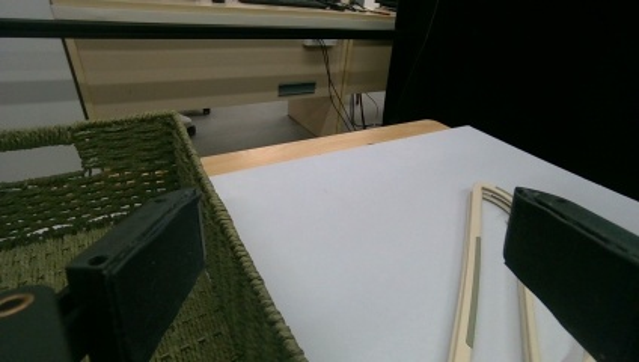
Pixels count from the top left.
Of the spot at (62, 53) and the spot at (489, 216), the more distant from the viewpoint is the spot at (62, 53).
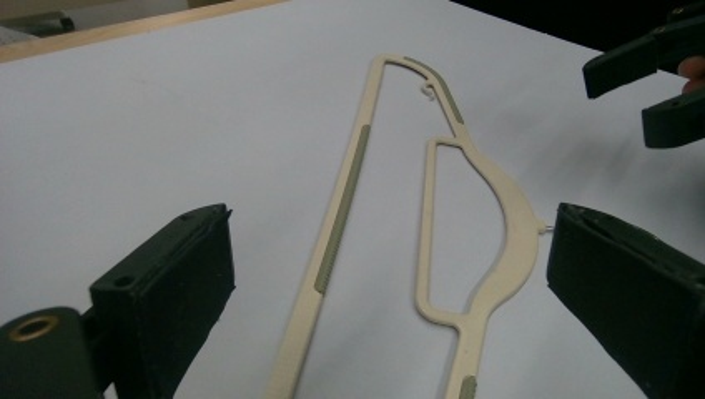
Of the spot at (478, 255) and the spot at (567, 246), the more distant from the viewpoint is the spot at (478, 255).
